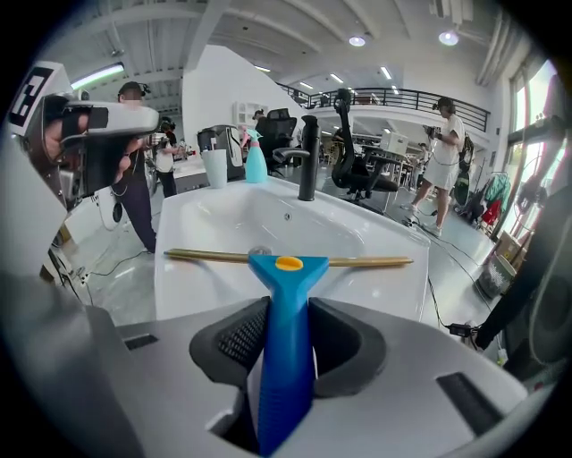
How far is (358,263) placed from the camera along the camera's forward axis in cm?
15.0

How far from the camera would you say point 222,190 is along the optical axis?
41.4cm

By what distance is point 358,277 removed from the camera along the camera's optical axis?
14.6 centimetres

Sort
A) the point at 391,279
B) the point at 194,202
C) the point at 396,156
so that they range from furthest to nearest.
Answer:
1. the point at 396,156
2. the point at 194,202
3. the point at 391,279

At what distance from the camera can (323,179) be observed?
3225 mm

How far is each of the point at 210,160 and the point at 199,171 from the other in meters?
0.724

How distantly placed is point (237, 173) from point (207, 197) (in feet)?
8.791

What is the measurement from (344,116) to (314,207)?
1111 mm

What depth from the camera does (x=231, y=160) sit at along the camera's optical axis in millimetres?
2494

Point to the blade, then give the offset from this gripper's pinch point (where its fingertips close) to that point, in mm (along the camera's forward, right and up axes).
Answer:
(366, 263), offset (43, 101, 14)

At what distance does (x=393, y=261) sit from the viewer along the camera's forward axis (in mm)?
147

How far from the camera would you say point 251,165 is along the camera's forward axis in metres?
0.468

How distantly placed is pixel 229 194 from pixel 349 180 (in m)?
1.049

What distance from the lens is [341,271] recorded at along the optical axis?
0.151 m

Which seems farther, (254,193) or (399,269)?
(254,193)

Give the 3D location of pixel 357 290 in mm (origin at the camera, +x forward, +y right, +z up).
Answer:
(137, 76, -67)

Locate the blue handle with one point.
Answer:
(287, 359)

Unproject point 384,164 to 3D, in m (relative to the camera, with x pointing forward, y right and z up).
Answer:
(0.822, 0.704, 0.498)

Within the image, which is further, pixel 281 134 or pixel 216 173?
pixel 281 134
